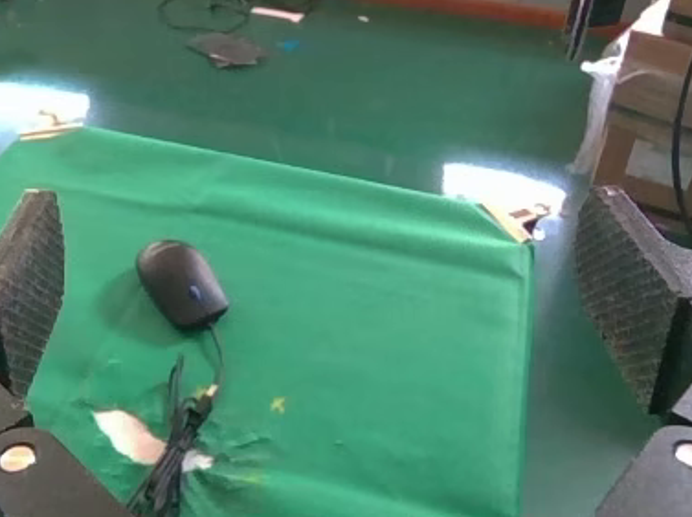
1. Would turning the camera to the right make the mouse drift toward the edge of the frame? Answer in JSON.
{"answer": "yes"}
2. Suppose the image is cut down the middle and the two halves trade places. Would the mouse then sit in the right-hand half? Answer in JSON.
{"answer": "yes"}
